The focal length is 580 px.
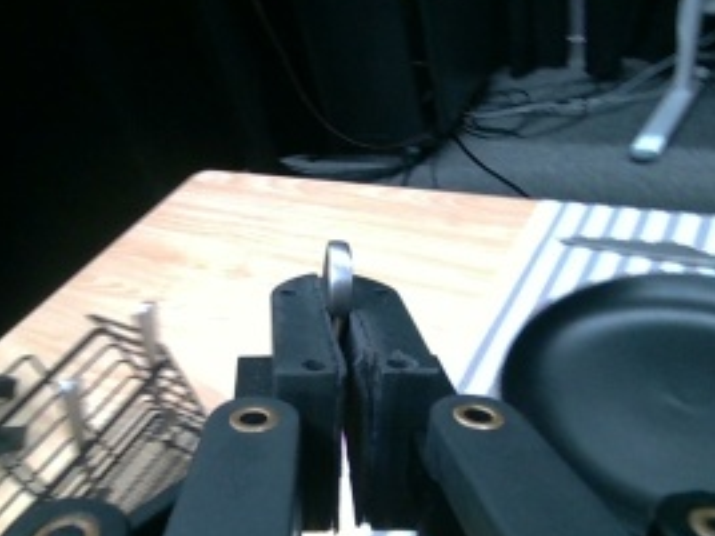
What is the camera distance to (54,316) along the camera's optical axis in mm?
635

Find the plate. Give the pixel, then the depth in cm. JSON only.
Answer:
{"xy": [692, 390], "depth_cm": 39.3}

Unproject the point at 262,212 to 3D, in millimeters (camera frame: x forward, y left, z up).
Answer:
(704, 118, 69)

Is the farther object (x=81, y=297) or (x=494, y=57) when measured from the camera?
(x=494, y=57)

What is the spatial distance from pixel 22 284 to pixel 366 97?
42.98 inches

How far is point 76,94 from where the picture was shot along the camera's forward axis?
1385 millimetres

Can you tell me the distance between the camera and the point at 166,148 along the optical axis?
1642mm

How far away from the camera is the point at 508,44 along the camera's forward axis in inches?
83.51

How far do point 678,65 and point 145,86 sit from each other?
145.2 cm

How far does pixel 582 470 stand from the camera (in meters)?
0.365

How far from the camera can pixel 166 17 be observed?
5.063ft

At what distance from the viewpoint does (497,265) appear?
0.538 meters

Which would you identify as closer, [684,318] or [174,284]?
[684,318]

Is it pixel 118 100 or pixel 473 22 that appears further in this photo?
pixel 473 22

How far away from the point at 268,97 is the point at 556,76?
1031 mm

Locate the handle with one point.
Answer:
[337, 276]

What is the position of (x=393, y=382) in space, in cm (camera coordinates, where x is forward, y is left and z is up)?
(7.6, -0.4, -1.5)

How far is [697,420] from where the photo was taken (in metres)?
0.377

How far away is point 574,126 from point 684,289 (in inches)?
60.72
